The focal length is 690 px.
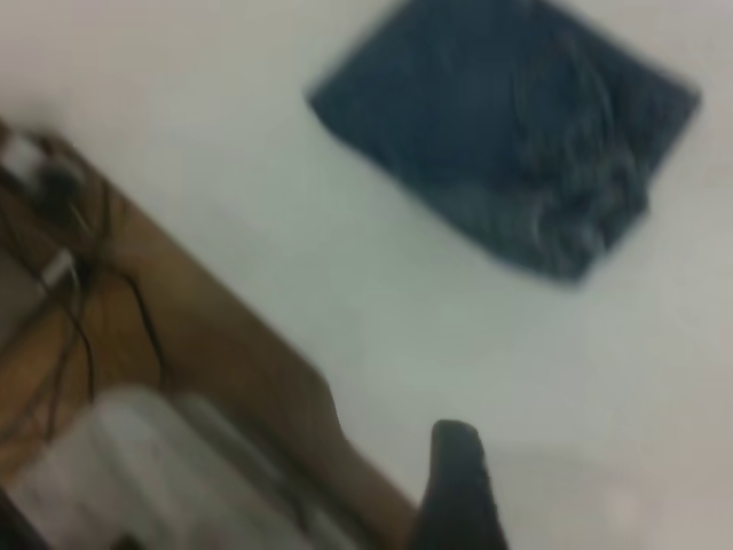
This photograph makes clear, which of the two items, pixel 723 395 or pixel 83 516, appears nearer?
pixel 723 395

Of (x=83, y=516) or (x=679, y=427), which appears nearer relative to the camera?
(x=679, y=427)

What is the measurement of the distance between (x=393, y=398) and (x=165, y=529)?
42.2 cm

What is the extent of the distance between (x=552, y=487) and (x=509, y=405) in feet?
0.203

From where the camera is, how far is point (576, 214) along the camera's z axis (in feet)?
1.529

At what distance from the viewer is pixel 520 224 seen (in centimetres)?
46.1

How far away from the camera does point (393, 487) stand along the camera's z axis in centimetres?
50.3

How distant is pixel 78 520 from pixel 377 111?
0.590 m

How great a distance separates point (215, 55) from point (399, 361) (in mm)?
300

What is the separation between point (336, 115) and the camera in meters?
0.550

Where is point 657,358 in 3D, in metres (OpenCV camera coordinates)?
(0.209, 0.054, 0.492)

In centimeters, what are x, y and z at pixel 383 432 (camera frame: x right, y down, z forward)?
(1.7, 10.9, 50.5)

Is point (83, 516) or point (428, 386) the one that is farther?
point (83, 516)

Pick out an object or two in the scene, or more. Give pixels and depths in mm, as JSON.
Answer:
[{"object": "pants", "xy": [503, 126], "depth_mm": 520}]

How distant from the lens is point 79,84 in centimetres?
59.7

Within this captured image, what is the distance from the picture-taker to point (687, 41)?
1.759 ft

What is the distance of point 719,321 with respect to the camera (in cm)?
49.3

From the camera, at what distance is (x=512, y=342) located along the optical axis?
50.6 cm
